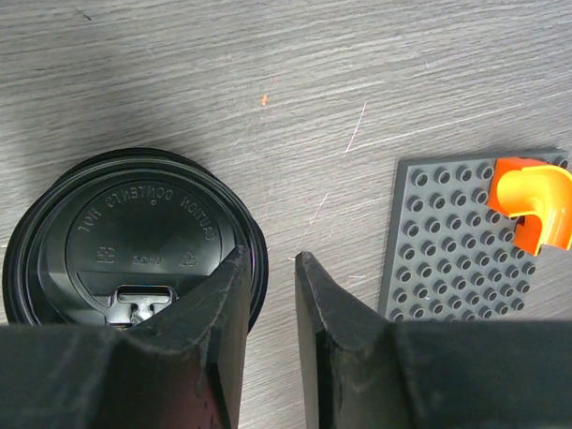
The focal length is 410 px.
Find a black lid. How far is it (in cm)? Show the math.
Position in the image: (131, 229)
Endpoints: (12, 234), (263, 240)
Size in the image = sqrt((263 - 12)**2 + (240 - 234)**2) = 251 px
Physical size ~ 8.6 cm
Depth = focal length * physical size / size in the image = 410 * 8.6 / 251 = 14.0 cm
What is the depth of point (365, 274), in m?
0.260
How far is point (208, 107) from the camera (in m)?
0.187
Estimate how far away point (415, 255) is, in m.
0.250
